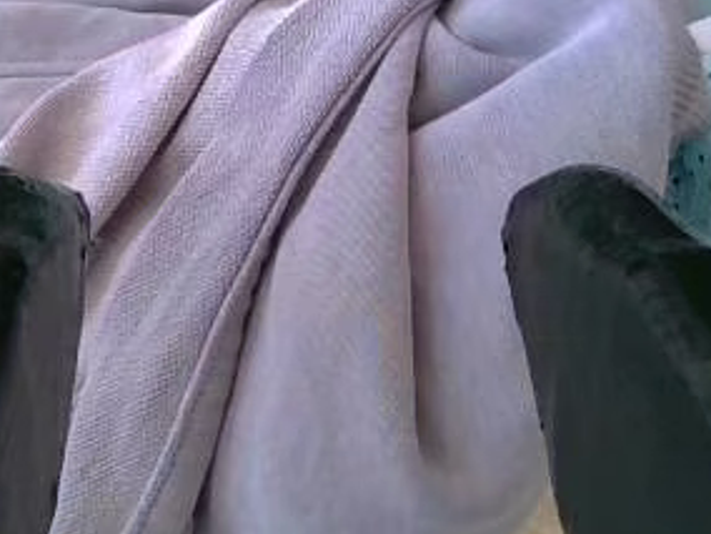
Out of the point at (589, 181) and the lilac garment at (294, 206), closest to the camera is the point at (589, 181).
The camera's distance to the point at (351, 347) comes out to 18.1 cm.
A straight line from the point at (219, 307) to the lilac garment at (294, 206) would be 2.3 cm long.
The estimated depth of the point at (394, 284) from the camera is 18.5 cm.
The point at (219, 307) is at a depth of 18.3 cm.
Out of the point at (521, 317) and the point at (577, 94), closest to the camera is the point at (521, 317).
